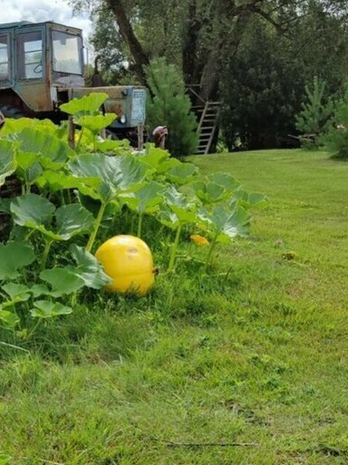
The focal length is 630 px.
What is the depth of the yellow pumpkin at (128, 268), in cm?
289.8
